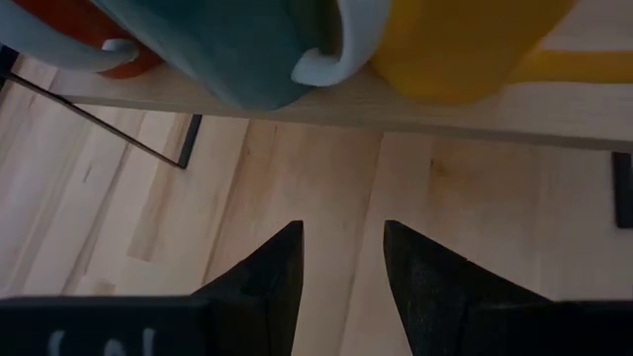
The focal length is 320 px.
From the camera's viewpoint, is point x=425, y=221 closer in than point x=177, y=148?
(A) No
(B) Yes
B

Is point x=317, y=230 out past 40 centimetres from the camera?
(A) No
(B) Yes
A

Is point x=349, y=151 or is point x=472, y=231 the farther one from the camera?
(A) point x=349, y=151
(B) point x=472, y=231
A

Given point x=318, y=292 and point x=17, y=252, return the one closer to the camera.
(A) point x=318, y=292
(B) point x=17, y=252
A

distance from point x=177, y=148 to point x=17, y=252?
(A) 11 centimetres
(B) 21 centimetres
B

